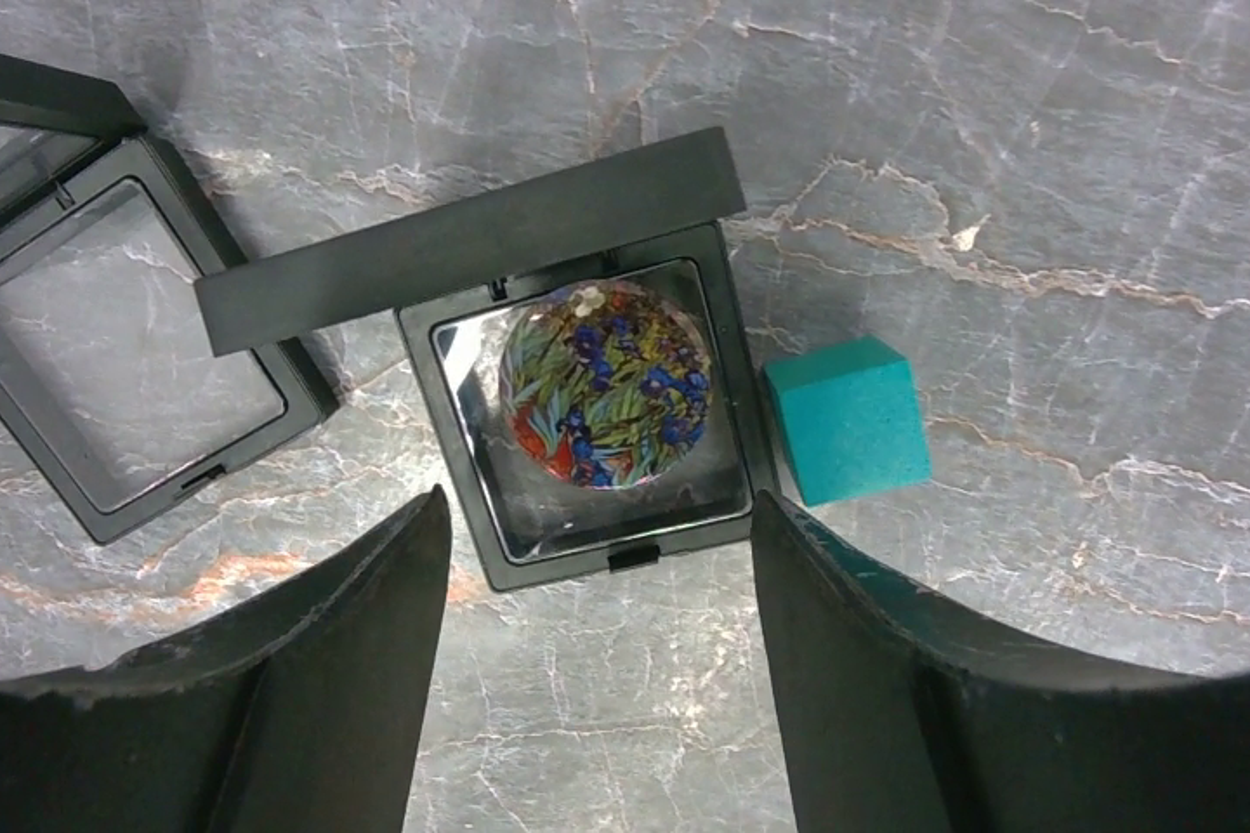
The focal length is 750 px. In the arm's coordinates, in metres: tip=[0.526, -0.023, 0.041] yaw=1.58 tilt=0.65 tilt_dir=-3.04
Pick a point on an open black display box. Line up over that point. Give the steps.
Open black display box: at (697, 521)
Where the gripper would land: (604, 497)
Gap right in the image ≈ 0.020 m
Gap up in the image ≈ -0.010 m
Image right, in the arm's axes = (cos(yaw), sin(yaw)) = (cos(1.58), sin(1.58)) = (-0.009, 1.000)
Image up, in the arm's axes = (-sin(yaw), cos(yaw)) = (-1.000, -0.009)
Move = gap right * image right + gap up * image up = 0.020 * (-0.009, 1.000) + (-0.010) * (-1.000, -0.009) = (0.010, 0.020) m
Goal = tip + move = (0.526, -0.023) + (0.010, 0.020) = (0.536, -0.003) m
Distance to move = sqrt(0.010^2 + 0.020^2) = 0.022 m
Already lined up (within 0.02 m)? 0.022 >= 0.02, so no
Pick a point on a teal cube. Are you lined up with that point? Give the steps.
Teal cube: at (848, 417)
Where the gripper would land: (604, 497)
Gap right in the image ≈ 0.047 m
Gap up in the image ≈ 0.020 m
Image right, in the arm's axes = (cos(yaw), sin(yaw)) = (cos(1.58), sin(1.58)) = (-0.009, 1.000)
Image up, in the arm's axes = (-sin(yaw), cos(yaw)) = (-1.000, -0.009)
Move = gap right * image right + gap up * image up = 0.047 * (-0.009, 1.000) + 0.020 * (-1.000, -0.009) = (-0.020, 0.047) m
Goal = tip + move = (0.526, -0.023) + (-0.020, 0.047) = (0.506, 0.024) m
Distance to move = sqrt((-0.020)^2 + 0.047^2) = 0.051 m
Lined up (within 0.02 m)? 0.051 >= 0.02, so no
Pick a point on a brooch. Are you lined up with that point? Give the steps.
Brooch: at (606, 386)
Where the gripper would land: (604, 497)
Gap right in the image ≈ 0.000 m
Gap up in the image ≈ 0.024 m
Image right, in the arm's axes = (cos(yaw), sin(yaw)) = (cos(1.58), sin(1.58)) = (-0.009, 1.000)
Image up, in the arm's axes = (-sin(yaw), cos(yaw)) = (-1.000, -0.009)
Move = gap right * image right + gap up * image up = 0.000 * (-0.009, 1.000) + 0.024 * (-1.000, -0.009) = (-0.024, 0.000) m
Goal = tip + move = (0.526, -0.023) + (-0.024, 0.000) = (0.502, -0.023) m
Distance to move = sqrt((-0.024)^2 + 0.000^2) = 0.024 m
Lined up (within 0.02 m)? 0.024 >= 0.02, so no
